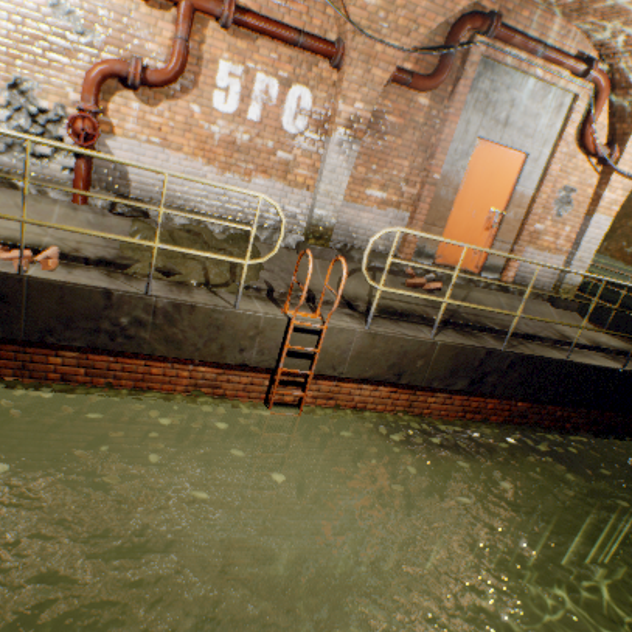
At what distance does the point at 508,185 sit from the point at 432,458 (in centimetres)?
488

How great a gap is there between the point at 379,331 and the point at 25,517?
505 cm

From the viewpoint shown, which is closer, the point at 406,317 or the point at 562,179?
the point at 406,317

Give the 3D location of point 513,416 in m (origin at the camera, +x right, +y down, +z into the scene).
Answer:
(3.11, 1.63, 7.91)

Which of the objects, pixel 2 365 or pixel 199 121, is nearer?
pixel 2 365

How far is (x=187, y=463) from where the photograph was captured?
631 cm

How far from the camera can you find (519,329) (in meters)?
8.52

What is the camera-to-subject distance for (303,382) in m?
6.45

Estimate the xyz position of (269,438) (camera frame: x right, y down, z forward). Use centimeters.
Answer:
(-64, 168, 658)

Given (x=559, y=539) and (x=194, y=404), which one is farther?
(x=559, y=539)

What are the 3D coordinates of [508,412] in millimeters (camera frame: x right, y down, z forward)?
(3004, 1545, 7843)

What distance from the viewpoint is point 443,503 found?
813cm

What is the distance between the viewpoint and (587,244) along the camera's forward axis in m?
9.83

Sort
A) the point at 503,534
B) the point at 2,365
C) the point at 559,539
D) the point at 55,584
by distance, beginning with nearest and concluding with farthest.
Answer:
the point at 2,365
the point at 55,584
the point at 503,534
the point at 559,539

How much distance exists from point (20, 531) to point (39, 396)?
1960mm

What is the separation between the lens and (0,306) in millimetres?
4915

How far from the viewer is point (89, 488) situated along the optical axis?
5977 millimetres

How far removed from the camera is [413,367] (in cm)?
685

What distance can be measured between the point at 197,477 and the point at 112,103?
16.7 ft

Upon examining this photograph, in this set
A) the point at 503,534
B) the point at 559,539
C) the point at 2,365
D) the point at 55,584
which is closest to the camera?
the point at 2,365

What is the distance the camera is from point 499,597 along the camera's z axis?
889 centimetres

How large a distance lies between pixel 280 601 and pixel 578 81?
9.56m

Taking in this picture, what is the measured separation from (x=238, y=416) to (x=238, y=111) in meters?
4.27
